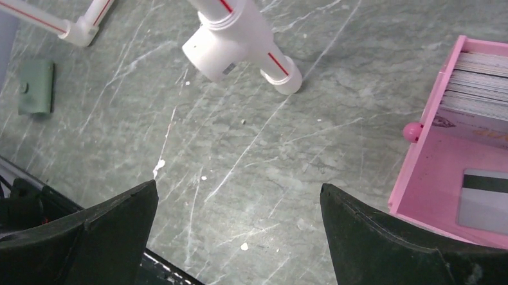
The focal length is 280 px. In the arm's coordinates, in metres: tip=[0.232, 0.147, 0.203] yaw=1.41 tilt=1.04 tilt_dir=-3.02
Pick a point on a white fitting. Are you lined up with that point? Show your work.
White fitting: pixel (230, 41)
Going straight down, the gripper lands at: (316, 185)
Gap right in the image ≈ -0.018 m
Gap up in the image ≈ 0.099 m
Image right, in the arm's axes = (cos(yaw), sin(yaw)) = (cos(1.41), sin(1.41)) = (0.160, 0.987)
Image up, in the arm's axes = (-sin(yaw), cos(yaw)) = (-0.987, 0.160)
Move = gap right × image right + gap up × image up = -0.018 × (0.160, 0.987) + 0.099 × (-0.987, 0.160) = (-0.101, -0.002) m
Goal = tip + move = (0.232, 0.147) + (-0.101, -0.002) = (0.131, 0.145) m
Distance to move = √((-0.101)² + (-0.002)²) = 0.101 m
Lined up (within 0.02 m)? 0.101 ≥ 0.02, so no
